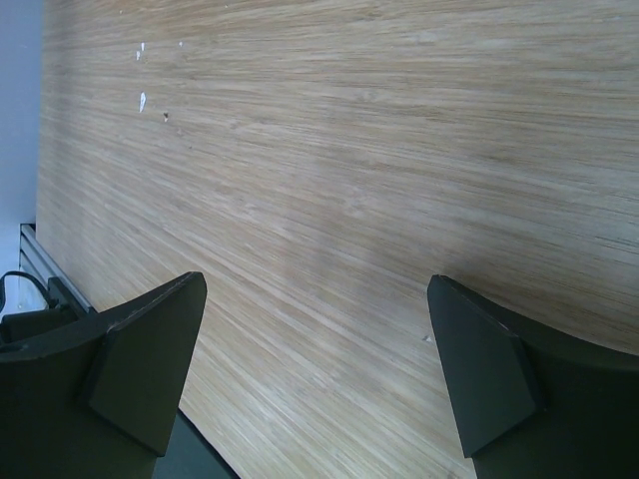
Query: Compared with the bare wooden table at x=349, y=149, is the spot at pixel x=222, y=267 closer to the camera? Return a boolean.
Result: False
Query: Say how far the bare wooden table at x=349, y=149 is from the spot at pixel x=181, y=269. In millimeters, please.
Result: Around 172 millimeters.
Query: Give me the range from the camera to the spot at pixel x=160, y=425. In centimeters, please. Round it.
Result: I'd say 11 centimeters.
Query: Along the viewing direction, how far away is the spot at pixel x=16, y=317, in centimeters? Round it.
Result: The depth is 41 centimeters.
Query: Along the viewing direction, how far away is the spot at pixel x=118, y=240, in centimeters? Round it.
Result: 37 centimeters from the camera.
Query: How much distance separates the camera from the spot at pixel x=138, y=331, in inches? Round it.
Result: Close to 4 inches.
